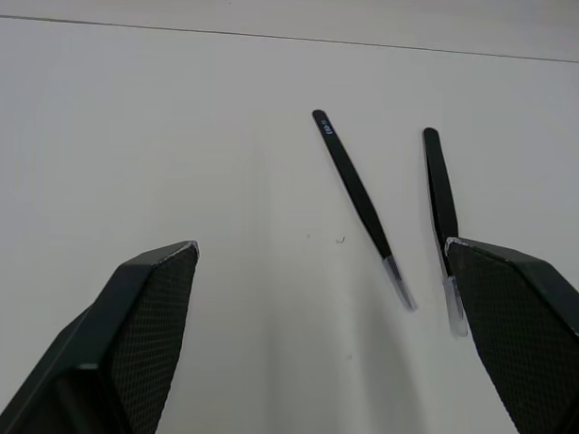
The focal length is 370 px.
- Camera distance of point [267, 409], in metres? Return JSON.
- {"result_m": 0.107}
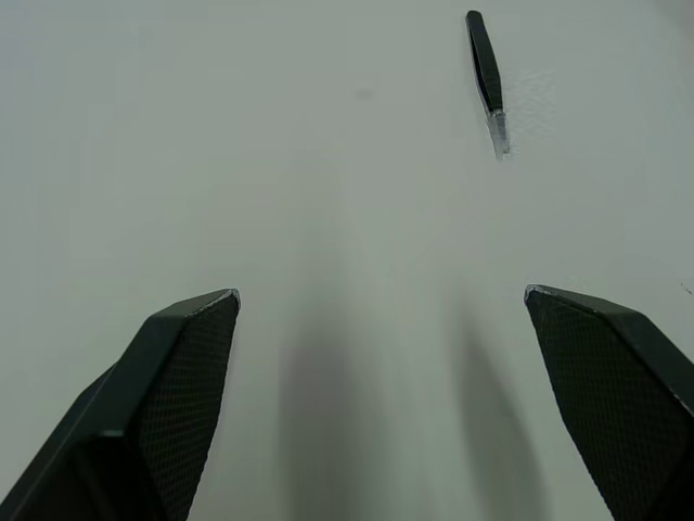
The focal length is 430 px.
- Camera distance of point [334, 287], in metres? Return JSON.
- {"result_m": 0.136}
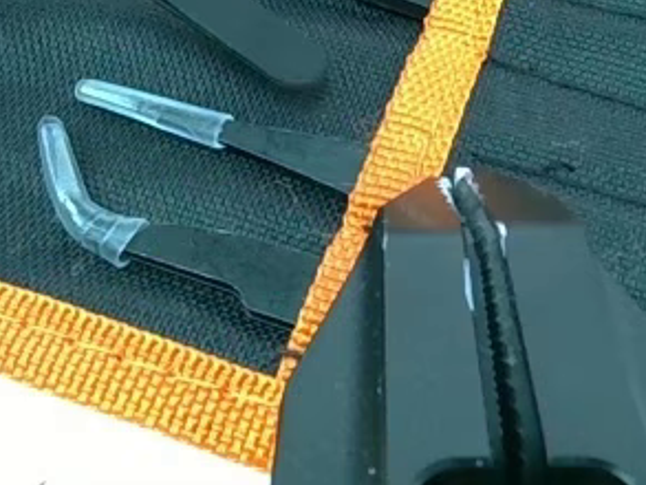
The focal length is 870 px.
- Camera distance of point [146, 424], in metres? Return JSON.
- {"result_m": 0.102}
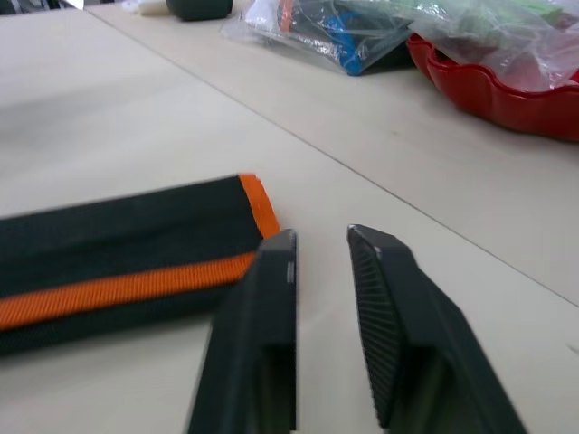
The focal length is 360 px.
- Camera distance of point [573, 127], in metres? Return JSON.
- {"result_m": 0.222}
